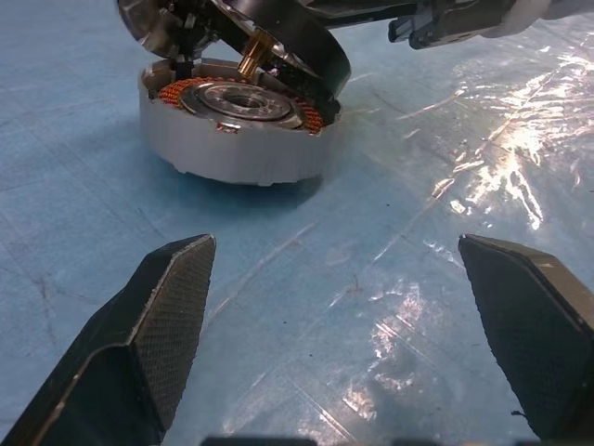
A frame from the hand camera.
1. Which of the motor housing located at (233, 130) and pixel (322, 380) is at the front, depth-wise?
pixel (322, 380)
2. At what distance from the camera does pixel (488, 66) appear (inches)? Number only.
12.4
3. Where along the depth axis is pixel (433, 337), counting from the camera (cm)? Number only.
13.2
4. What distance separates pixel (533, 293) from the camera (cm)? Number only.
7.3
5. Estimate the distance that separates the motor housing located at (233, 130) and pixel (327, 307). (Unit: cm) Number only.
7.3
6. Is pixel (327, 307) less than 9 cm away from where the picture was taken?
Nope
